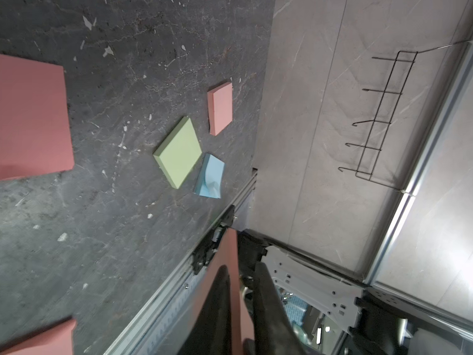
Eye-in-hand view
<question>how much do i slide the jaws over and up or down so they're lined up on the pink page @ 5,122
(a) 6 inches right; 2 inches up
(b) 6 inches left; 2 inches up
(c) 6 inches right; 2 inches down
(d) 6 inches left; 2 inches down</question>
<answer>b</answer>
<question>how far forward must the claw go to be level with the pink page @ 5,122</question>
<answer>3 inches</answer>
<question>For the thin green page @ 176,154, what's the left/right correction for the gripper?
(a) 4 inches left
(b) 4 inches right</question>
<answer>a</answer>
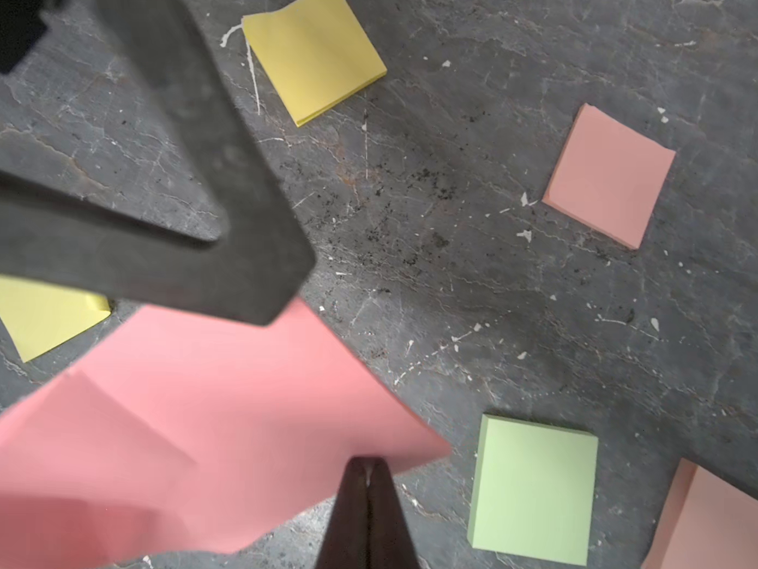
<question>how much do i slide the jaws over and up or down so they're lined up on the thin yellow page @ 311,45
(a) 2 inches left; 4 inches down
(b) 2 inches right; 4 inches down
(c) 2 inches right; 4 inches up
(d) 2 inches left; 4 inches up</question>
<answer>d</answer>
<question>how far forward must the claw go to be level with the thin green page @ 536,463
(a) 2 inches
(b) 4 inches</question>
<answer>b</answer>
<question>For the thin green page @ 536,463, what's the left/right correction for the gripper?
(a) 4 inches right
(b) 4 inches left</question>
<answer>a</answer>
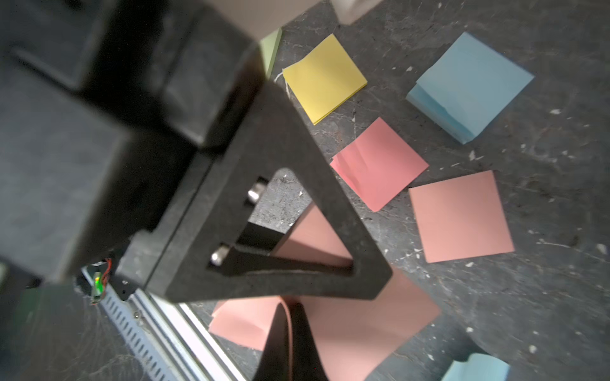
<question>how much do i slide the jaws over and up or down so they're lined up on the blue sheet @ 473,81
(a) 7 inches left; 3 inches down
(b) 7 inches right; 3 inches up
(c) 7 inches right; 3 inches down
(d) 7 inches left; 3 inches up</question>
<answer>b</answer>
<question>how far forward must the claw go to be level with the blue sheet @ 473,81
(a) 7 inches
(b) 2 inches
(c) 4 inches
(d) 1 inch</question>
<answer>a</answer>
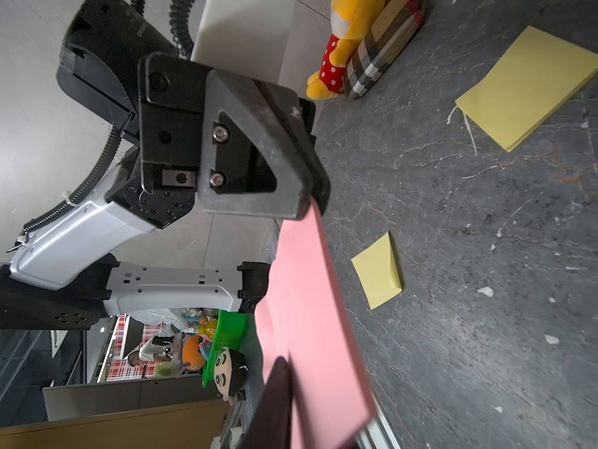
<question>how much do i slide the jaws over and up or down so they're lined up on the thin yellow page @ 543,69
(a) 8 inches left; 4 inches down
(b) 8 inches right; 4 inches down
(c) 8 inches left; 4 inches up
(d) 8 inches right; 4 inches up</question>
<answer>d</answer>
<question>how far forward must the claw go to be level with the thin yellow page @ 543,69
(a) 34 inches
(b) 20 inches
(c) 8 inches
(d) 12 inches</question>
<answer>c</answer>
